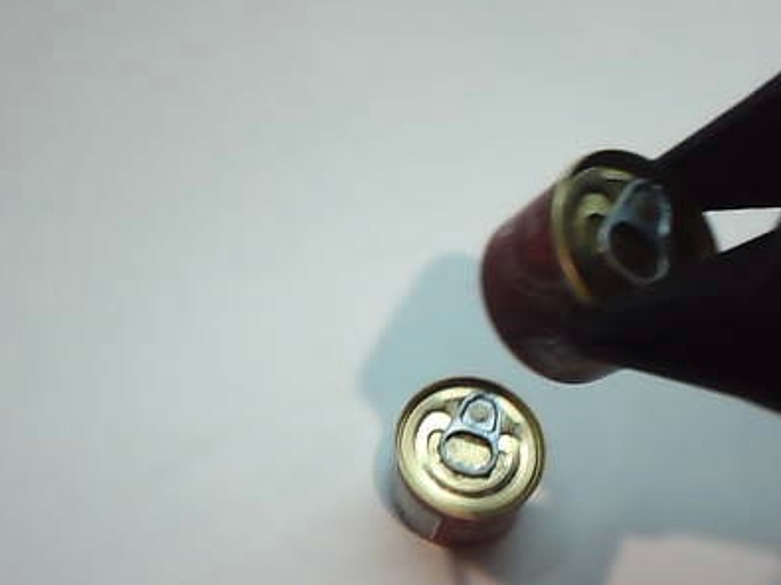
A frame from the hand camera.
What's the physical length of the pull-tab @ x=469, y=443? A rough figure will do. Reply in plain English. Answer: Best guess, 3 cm.
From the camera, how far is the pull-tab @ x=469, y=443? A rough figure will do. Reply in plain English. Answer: 31 cm.
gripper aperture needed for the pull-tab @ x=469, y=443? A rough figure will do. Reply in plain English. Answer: 2 cm wide.
